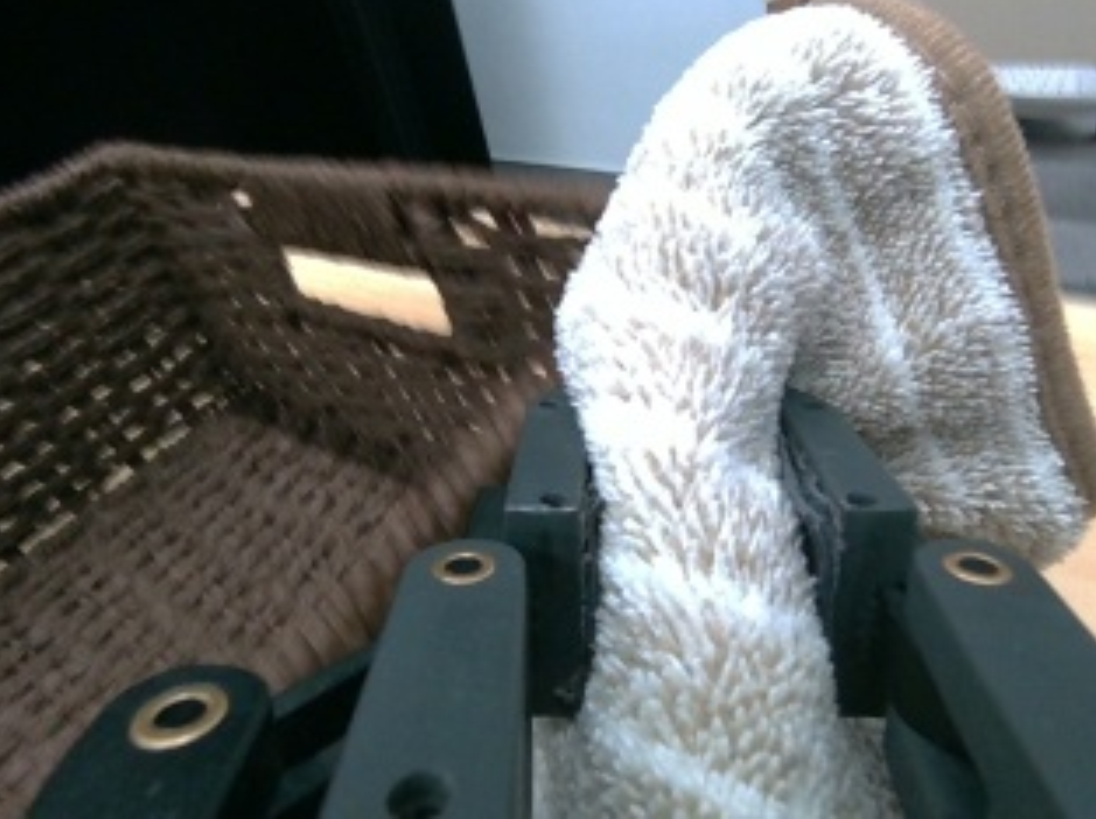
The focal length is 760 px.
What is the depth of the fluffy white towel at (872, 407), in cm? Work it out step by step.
Real size ≈ 6.7 cm
Edge pixels: (572, 393), (1089, 418)
Size in pixels = √((1089 - 572)² + (418 - 393)²) = 518 px
Depth = focal length · real size / size in pixels = 760 · 6.7 / 518 = 9.8 cm
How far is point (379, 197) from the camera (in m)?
0.21
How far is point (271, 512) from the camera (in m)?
0.28
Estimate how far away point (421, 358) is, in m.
0.25
